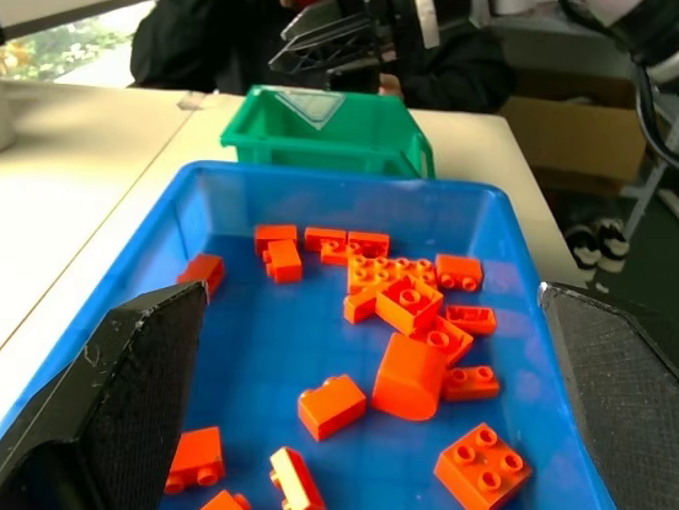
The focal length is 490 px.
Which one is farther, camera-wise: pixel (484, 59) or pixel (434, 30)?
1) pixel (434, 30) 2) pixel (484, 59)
2
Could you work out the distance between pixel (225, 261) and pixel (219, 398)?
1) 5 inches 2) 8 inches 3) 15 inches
1
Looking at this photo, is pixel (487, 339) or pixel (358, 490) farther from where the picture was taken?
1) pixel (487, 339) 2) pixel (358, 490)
1
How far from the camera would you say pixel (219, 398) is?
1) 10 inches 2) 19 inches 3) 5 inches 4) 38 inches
1
